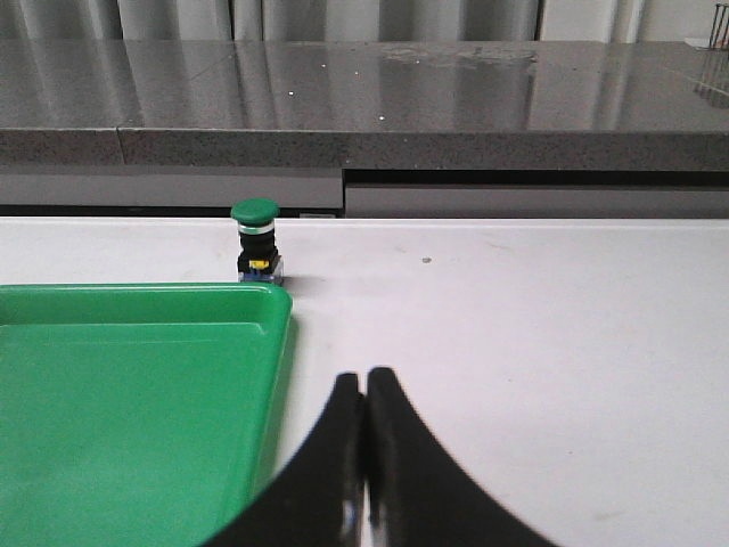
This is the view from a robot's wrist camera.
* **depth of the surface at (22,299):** 0.432 metres
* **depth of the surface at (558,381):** 0.381 metres
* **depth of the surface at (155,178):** 0.601 metres
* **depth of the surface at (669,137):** 0.549 metres
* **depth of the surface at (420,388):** 0.374 metres
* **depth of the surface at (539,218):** 0.616 metres
